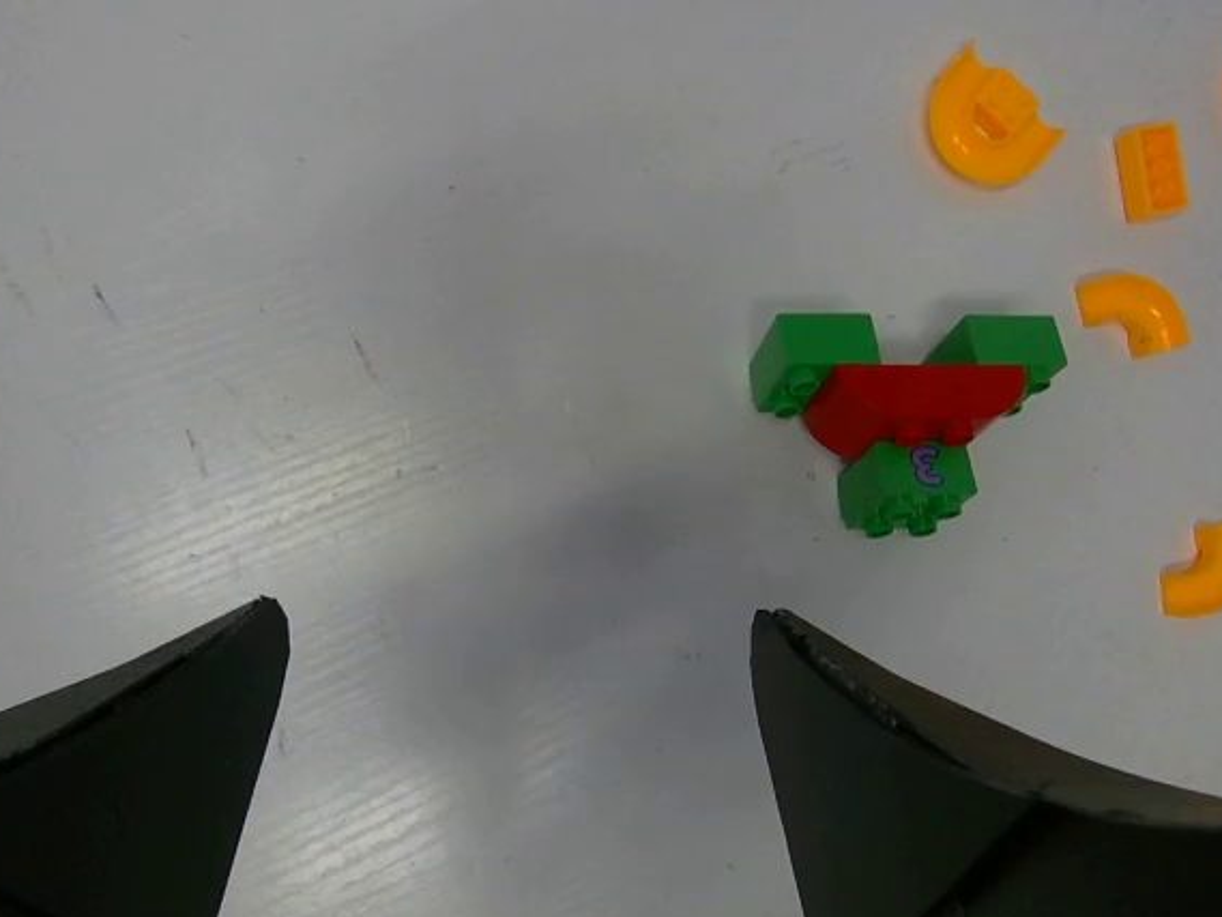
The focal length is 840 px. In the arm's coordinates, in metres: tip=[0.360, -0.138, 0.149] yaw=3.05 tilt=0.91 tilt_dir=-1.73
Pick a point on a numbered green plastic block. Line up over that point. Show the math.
Numbered green plastic block: pixel (1027, 342)
Going straight down, the gripper lands at: (499, 581)
Error right in the image ~ 0.170 m
Error up in the image ~ 0.080 m
Image right, in the arm's axes = (cos(yaw), sin(yaw)) = (cos(3.05), sin(3.05)) = (-0.996, 0.091)
Image up, in the arm's axes = (-sin(yaw), cos(yaw)) = (-0.091, -0.996)
Move = error right * image right + error up * image up = 0.170 * (-0.996, 0.091) + 0.080 * (-0.091, -0.996) = (-0.177, -0.064) m
Goal = tip + move = (0.360, -0.138) + (-0.177, -0.064) = (0.183, -0.202) m
Distance to move = sqrt((-0.177)**2 + (-0.064)**2) = 0.188 m
Lined up to begin with (within 0.02 m)? 0.188 >= 0.02, so no
